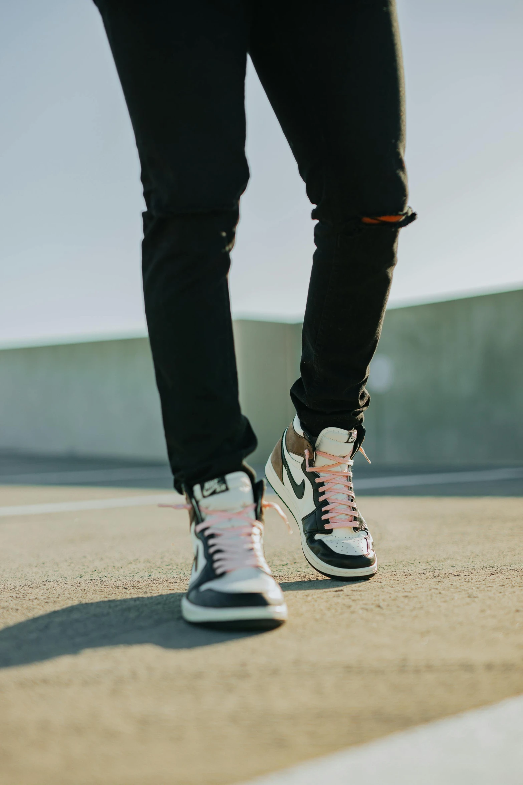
- Looking at this photo, what's the depth of the shoe tongue at column 339, row 450?
- about 110.6 centimeters
- How far is the shoe tongue at column 339, row 450 located from the black rubber outsole at column 313, row 566?
- about 13.7 centimeters
- The high-top sneaker at column 323, row 499 — depth?
- about 110.0 centimeters
